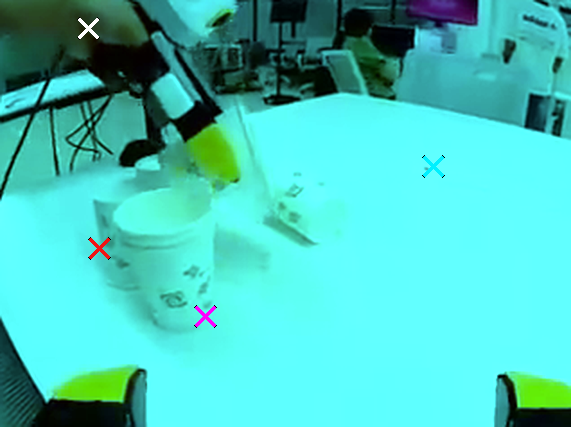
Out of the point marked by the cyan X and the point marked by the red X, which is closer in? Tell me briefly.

The point marked by the red X is nearer.

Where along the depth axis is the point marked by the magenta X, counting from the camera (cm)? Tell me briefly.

Somewhere near 29.0 cm.

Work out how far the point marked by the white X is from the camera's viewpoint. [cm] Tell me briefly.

Somewhere near 25.1 cm.

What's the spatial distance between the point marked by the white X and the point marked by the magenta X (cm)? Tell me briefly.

roughly 25.2 cm

